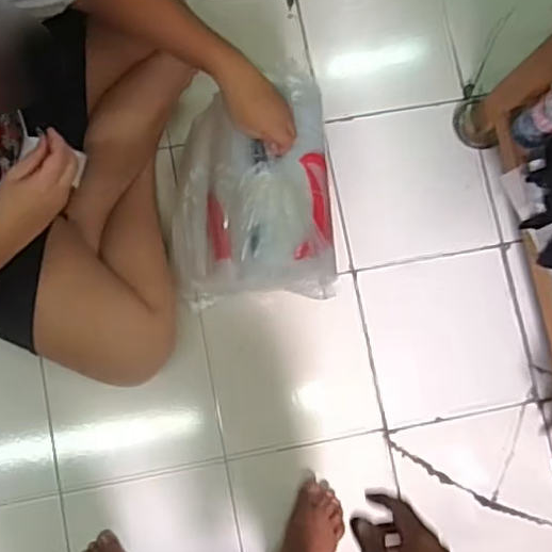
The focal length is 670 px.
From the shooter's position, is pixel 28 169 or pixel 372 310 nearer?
pixel 28 169

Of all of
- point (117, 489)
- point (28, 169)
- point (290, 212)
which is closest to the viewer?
point (28, 169)

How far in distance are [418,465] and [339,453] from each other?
140 mm

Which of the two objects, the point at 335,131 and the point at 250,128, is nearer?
the point at 250,128

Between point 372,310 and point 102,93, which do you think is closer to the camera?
point 102,93

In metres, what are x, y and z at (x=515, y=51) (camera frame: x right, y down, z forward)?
(0.445, -0.418, 1.267)

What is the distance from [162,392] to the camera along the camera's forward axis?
1.18 metres

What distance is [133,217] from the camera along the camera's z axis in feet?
3.69

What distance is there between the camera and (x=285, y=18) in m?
1.26

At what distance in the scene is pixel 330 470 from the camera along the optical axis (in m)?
1.18

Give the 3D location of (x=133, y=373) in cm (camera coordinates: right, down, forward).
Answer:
(-23.2, 15.9, 107.3)

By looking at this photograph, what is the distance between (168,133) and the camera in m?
1.25

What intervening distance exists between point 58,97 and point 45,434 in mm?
570

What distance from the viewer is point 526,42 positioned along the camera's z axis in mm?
1259

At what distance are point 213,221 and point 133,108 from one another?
0.24 metres

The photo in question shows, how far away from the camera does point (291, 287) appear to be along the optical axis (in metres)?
0.89

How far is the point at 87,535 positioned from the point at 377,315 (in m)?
0.64

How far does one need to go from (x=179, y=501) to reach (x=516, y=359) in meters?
0.65

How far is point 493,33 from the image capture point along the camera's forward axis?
1.29m

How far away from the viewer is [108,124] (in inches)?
42.21

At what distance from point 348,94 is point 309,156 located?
0.33m

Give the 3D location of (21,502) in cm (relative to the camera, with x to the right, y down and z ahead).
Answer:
(-43.6, 38.9, 112.2)

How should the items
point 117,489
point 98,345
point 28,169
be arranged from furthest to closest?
point 117,489, point 98,345, point 28,169
